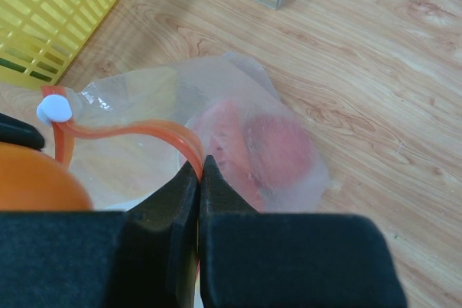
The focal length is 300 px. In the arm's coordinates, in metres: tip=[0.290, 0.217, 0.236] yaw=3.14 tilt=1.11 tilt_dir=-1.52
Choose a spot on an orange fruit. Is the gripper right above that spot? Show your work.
Orange fruit: pixel (15, 178)
Where the gripper would land: (230, 183)
Offset right in the image ≈ -0.047 m
Offset up in the image ≈ -0.011 m
Image right, in the arm's axes = (cos(yaw), sin(yaw)) = (cos(3.14), sin(3.14)) = (-1.000, 0.002)
Image up, in the arm's axes = (-sin(yaw), cos(yaw)) = (-0.002, -1.000)
Move = offset right × image right + offset up × image up = -0.047 × (-1.000, 0.002) + (-0.011) × (-0.002, -1.000) = (0.047, 0.011) m
Target = tip + move = (0.290, 0.217) + (0.047, 0.011) = (0.337, 0.228) m
Distance to move = √(0.047² + 0.011²) = 0.048 m
Lined up (within 0.02 m)? 0.048 ≥ 0.02, so no
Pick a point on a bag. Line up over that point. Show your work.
Bag: pixel (192, 109)
Where the gripper would land: (230, 183)
Offset right in the image ≈ -0.047 m
Offset up in the image ≈ 0.092 m
Image right, in the arm's axes = (cos(yaw), sin(yaw)) = (cos(3.14), sin(3.14)) = (-1.000, 0.002)
Image up, in the arm's axes = (-sin(yaw), cos(yaw)) = (-0.002, -1.000)
Move = offset right × image right + offset up × image up = -0.047 × (-1.000, 0.002) + 0.092 × (-0.002, -1.000) = (0.047, -0.092) m
Target = tip + move = (0.290, 0.217) + (0.047, -0.092) = (0.337, 0.125) m
Distance to move = √(0.047² + (-0.092)²) = 0.103 m
Lined up before the move (within 0.02 m)? 0.103 ≥ 0.02, so no
